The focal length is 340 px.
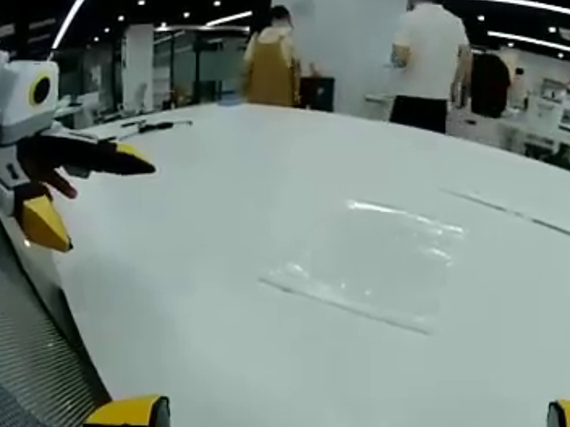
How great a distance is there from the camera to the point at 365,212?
42.3cm

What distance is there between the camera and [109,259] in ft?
1.132

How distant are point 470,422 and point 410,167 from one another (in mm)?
489

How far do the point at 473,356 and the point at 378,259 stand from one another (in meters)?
0.142

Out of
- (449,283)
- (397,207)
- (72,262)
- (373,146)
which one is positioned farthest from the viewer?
(373,146)

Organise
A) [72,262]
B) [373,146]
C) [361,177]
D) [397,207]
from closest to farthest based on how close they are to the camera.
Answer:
[72,262]
[397,207]
[361,177]
[373,146]

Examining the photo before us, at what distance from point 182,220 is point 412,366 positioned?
0.314 metres

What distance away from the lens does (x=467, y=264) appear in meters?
0.314

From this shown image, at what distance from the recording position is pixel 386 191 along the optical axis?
48.5cm

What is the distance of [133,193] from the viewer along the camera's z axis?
1.680 ft

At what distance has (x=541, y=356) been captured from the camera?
0.194 metres

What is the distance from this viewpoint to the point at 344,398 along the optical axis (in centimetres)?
19.2

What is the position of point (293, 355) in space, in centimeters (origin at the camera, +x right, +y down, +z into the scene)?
(0.4, 9.9, 22.9)

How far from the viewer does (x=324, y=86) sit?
241.8cm

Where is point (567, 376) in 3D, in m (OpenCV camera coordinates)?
(0.206, 0.123, 0.171)

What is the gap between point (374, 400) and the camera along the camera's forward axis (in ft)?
0.618

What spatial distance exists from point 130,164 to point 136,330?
16.1 centimetres

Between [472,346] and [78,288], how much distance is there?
0.361 m

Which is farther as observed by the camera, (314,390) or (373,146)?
(373,146)

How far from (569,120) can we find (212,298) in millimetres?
2530

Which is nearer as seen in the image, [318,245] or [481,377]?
[481,377]

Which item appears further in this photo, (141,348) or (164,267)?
(164,267)

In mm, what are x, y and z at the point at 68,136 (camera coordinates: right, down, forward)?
(-210, -74, 276)
